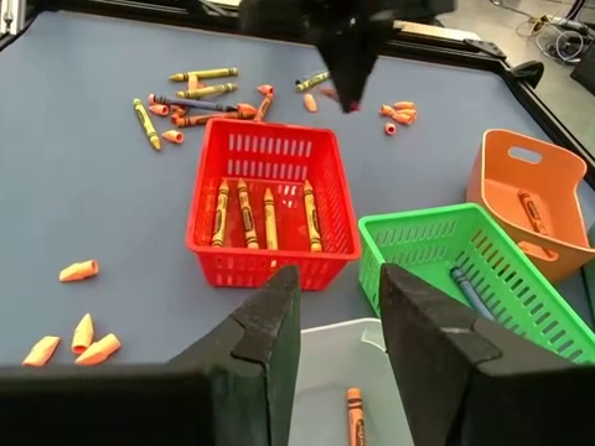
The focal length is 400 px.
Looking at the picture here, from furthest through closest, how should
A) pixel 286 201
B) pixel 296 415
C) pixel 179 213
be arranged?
pixel 286 201 → pixel 179 213 → pixel 296 415

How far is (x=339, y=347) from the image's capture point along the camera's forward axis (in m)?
0.226

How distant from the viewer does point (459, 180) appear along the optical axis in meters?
0.442

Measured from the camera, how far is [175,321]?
27.2 centimetres

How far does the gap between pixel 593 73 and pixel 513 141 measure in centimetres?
372.8

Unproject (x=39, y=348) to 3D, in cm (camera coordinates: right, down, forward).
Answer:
(-15.3, 7.4, 23.6)

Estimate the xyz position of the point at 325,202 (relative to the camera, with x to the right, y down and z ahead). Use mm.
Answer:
(24, -18, 347)

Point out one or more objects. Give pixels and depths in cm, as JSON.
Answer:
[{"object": "orange crayon", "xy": [355, 415], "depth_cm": 23.8}]

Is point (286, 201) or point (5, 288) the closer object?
point (5, 288)

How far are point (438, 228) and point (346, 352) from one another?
0.136m

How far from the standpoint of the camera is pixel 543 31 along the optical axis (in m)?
4.097

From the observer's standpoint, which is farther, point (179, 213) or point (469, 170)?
point (469, 170)

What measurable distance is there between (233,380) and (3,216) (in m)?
0.352

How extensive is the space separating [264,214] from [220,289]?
83mm

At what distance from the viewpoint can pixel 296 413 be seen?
24.1cm

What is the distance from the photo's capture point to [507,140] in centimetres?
41.2

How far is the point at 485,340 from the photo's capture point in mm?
65

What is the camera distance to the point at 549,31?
4033mm
